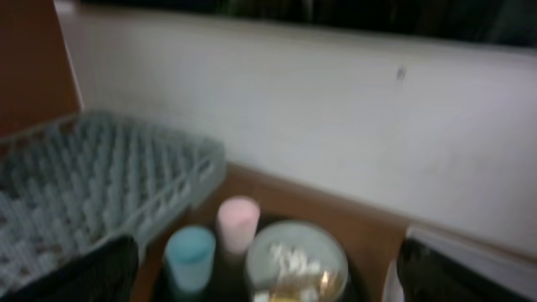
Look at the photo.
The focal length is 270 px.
Operator: Homework: given the wrist camera view, must the robot's hand move up or down to point directly at the cup located at <189, 252>?
Robot: down
Operator: distance left right from fingers to the cup located at <189, 252> in cm?
Robot: left by 13.5 cm
Operator: What's the approach-axis offset to the cup located at <189, 252> from the fingertips in cm?
Robot: 28.0 cm
